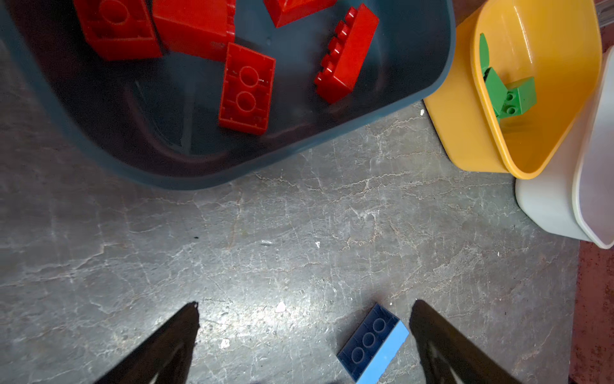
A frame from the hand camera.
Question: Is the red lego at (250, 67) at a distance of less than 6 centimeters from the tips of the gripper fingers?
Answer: No.

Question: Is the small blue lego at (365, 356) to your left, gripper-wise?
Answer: No.

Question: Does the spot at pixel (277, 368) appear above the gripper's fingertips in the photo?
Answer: No.

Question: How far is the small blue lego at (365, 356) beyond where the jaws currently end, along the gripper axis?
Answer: Approx. 5.1 centimeters.

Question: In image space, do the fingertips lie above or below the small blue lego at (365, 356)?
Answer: Above.

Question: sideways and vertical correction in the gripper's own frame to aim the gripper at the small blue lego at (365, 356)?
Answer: Right 5.7 centimeters and down 12.8 centimeters.

